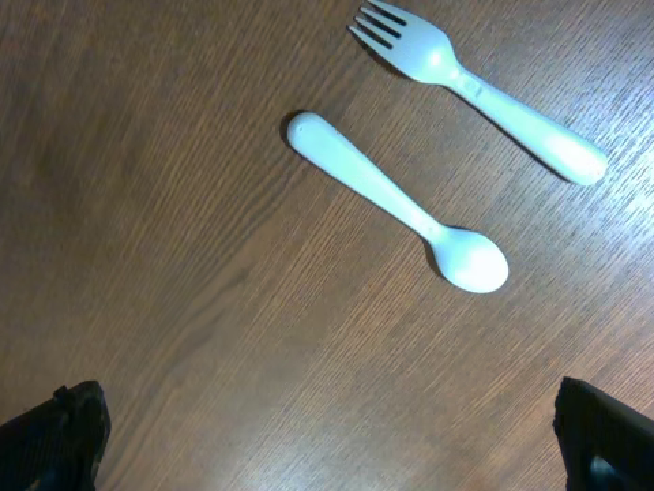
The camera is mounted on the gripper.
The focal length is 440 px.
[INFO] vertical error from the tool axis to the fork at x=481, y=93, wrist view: up 5 centimetres
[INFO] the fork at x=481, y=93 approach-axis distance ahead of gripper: 17 centimetres
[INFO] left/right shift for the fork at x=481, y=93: right 8 centimetres
